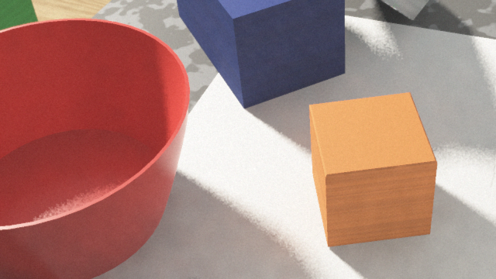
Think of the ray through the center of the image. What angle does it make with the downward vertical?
48 degrees
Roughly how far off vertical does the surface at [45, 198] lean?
90 degrees
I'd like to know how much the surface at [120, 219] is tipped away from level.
73 degrees
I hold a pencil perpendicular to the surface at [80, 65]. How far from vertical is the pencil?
73 degrees
